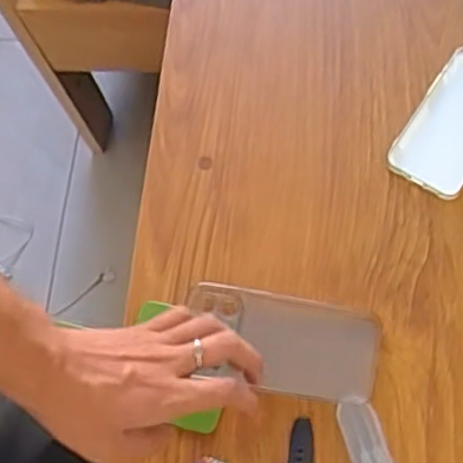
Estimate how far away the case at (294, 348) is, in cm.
56.1
